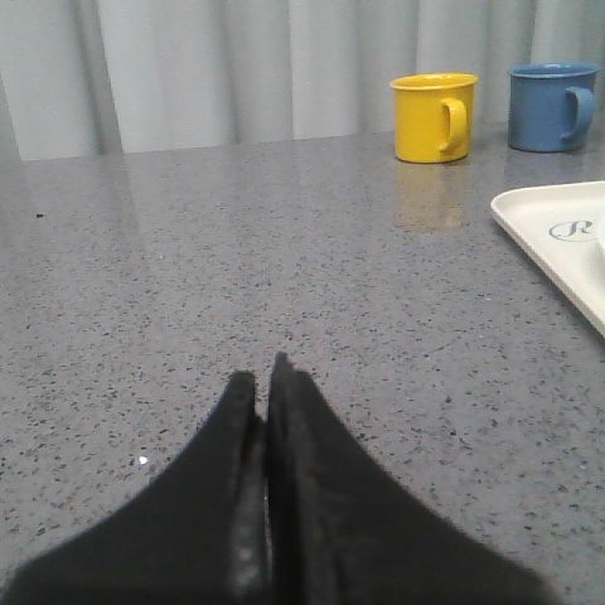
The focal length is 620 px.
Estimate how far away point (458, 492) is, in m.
0.201
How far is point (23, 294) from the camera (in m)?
0.378
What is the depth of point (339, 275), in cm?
36.0
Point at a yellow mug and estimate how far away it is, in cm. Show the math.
Pixel: (432, 101)
Edge pixels: (395, 117), (472, 117)
Size in the image = 472 − 395 = 77 px
Actual size ≈ 6.8 cm
Depth = focal length × actual size ÷ size in the image = 620 × 6.8 ÷ 77 = 54.8 cm
